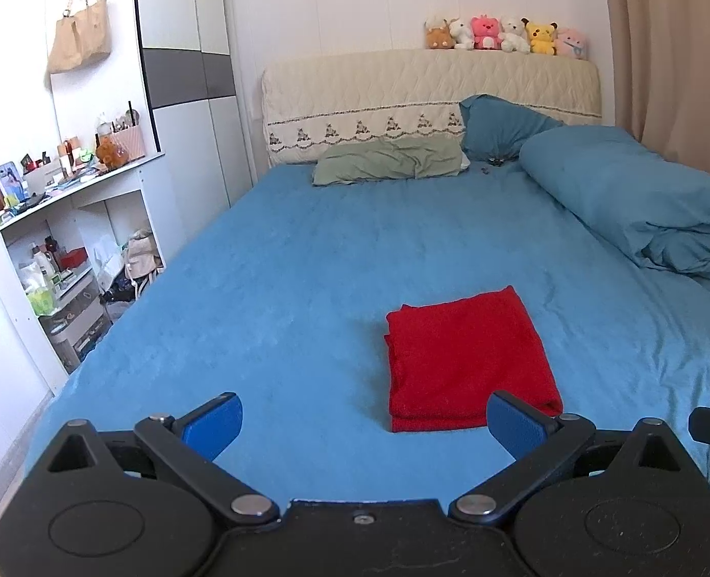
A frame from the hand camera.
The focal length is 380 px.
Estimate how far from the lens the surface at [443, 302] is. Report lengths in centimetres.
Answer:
67.9 centimetres.
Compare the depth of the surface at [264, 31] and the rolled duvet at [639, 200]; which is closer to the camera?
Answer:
The rolled duvet at [639, 200].
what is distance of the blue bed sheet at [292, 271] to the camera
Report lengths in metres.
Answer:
0.852 metres.
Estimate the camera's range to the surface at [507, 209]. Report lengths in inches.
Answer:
42.3 inches.
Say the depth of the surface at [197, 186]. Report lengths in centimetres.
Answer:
144.7 centimetres.
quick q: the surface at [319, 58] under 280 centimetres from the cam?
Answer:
Yes.
